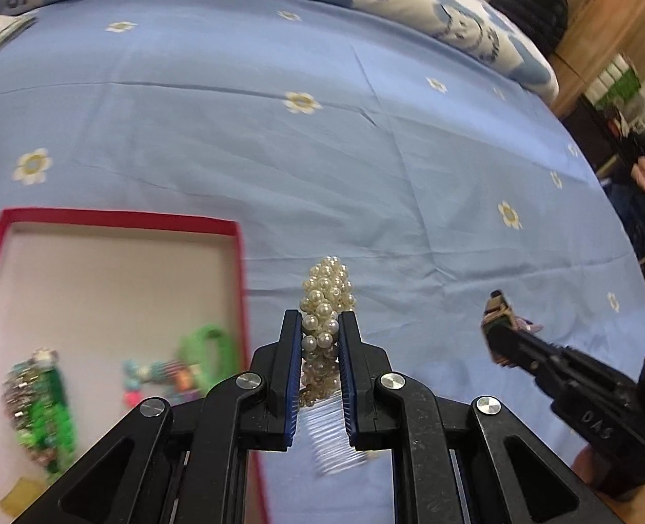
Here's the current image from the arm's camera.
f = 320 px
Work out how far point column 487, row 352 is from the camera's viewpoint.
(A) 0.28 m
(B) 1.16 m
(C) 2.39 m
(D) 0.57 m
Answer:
(A)
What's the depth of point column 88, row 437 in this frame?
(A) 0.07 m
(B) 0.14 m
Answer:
(B)
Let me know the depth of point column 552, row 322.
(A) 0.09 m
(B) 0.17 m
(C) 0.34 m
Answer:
(C)
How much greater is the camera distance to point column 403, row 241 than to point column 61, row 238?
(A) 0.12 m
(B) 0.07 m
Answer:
(A)
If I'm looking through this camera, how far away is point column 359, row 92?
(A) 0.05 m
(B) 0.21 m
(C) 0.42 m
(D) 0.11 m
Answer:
(C)
